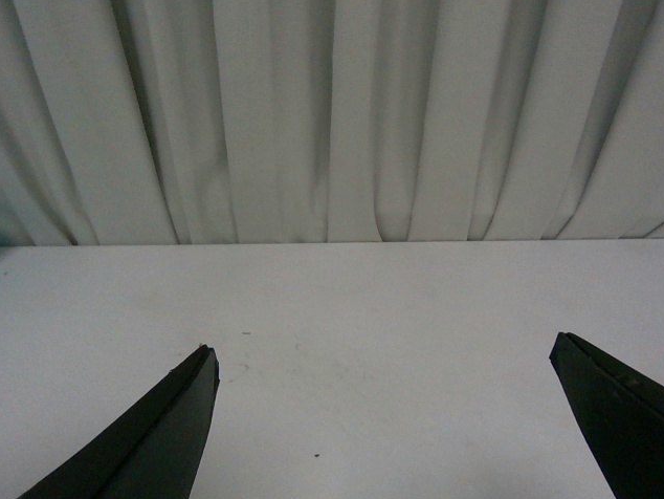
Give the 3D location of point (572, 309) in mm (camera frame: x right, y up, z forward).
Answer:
(304, -76, 521)

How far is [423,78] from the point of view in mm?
513

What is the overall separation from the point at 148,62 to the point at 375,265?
383 mm

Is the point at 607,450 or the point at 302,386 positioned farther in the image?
the point at 302,386

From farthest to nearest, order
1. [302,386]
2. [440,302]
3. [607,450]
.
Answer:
[440,302]
[302,386]
[607,450]

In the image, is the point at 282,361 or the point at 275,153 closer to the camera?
the point at 282,361

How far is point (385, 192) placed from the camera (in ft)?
1.954

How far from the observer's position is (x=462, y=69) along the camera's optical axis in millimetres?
484

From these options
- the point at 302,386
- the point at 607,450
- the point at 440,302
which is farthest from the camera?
the point at 440,302

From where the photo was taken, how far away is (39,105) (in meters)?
0.507

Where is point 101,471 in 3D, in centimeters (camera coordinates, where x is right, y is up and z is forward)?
(-3.7, -3.5, 6.6)

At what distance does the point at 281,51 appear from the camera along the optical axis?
47.8cm

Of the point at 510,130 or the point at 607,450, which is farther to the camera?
the point at 510,130

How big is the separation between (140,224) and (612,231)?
71.5 centimetres

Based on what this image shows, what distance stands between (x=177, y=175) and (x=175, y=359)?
0.247 m

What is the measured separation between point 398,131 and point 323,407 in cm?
35.2

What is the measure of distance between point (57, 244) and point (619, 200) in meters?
0.849

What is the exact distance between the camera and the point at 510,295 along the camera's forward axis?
1.789 ft

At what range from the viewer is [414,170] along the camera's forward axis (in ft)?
1.904

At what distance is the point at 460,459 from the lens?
1.154 feet

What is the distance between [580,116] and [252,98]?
1.327 ft

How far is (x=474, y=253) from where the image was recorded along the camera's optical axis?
627mm

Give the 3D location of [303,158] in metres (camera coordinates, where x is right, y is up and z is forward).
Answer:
(-0.038, 0.120, 0.556)
